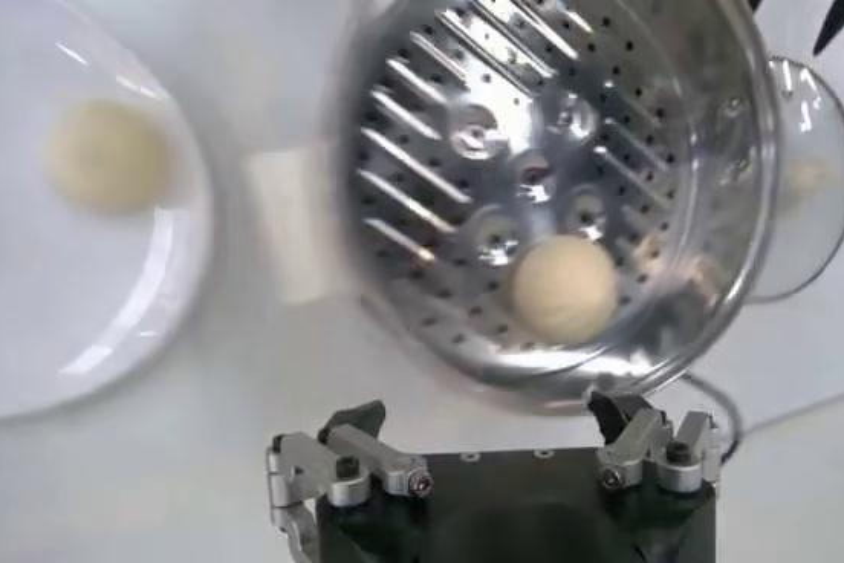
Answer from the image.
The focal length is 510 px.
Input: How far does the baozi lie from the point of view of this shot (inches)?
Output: About 13.1 inches
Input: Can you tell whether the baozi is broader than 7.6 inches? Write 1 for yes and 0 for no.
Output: 0
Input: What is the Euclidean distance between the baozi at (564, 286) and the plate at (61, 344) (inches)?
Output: About 15.6 inches
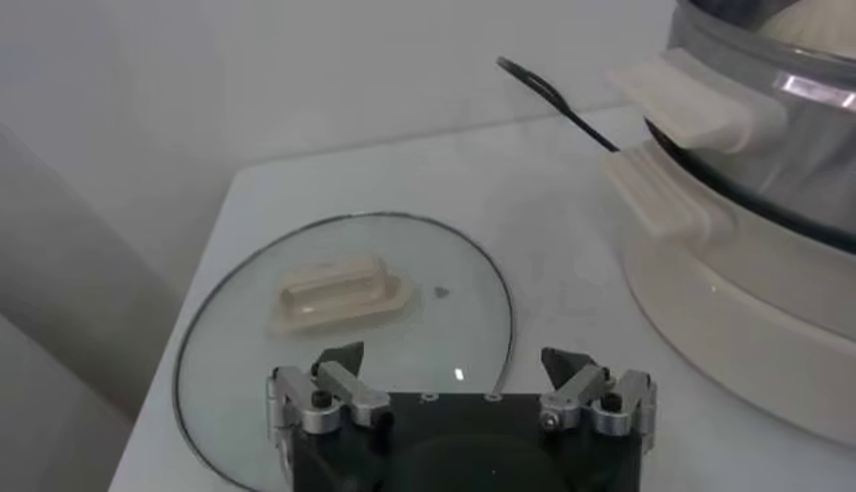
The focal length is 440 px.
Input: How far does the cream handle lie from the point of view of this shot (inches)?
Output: About 13.3 inches
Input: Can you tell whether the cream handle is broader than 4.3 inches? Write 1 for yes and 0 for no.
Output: 0
